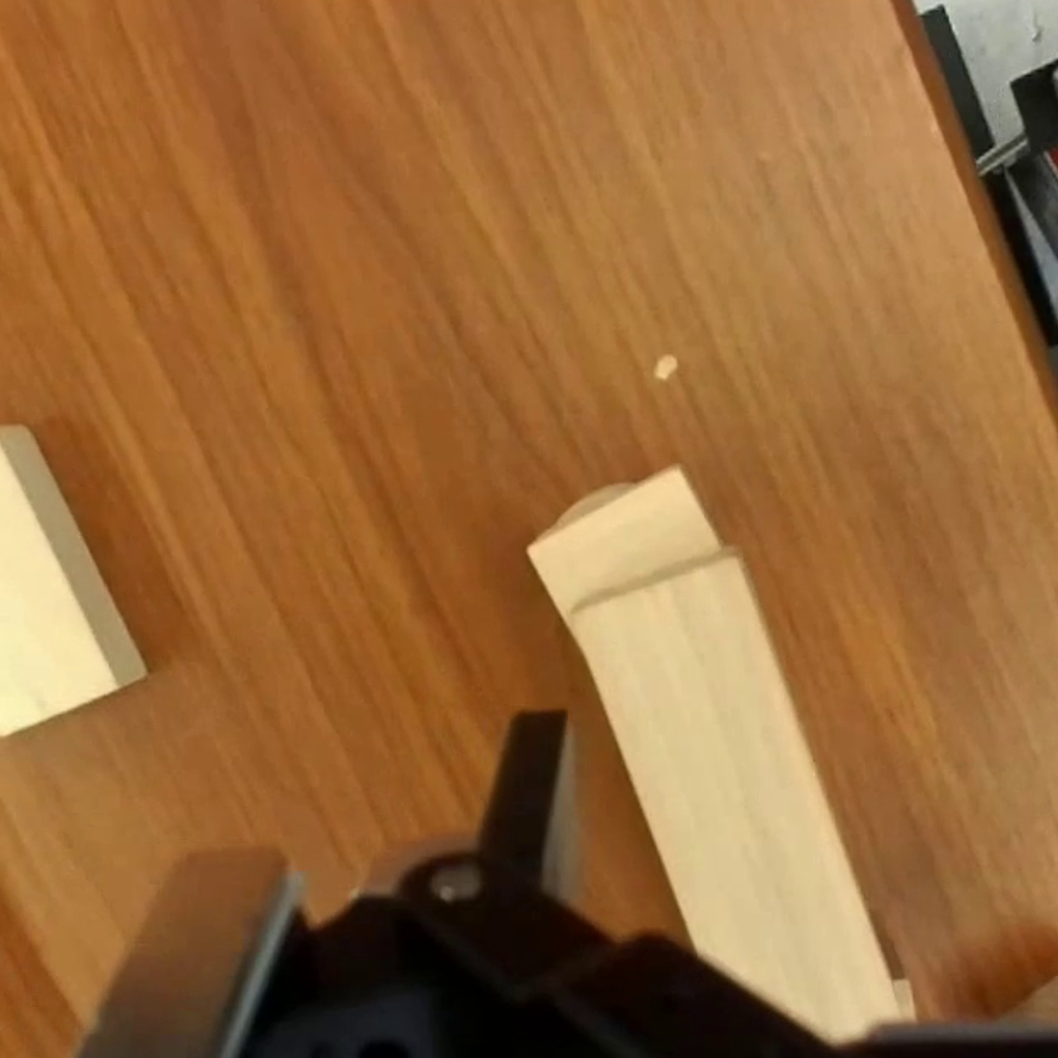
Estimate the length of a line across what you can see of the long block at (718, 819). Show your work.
True size ~ 2.9 cm
Edges: (656, 843), (820, 781)
Apparent size = sqrt((820 - 656)**2 + (843 - 781)**2) = 175 px
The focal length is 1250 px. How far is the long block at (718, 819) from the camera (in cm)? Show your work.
Depth = focal length * true size / apparent size = 1250 * 2.9 / 175 = 20.7 cm
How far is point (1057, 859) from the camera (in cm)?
28.7
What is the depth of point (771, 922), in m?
0.211
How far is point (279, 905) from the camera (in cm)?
10.9
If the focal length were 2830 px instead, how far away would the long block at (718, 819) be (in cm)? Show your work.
Depth = focal length * true size / apparent size = 2830 * 2.9 / 175 = 46.9 cm
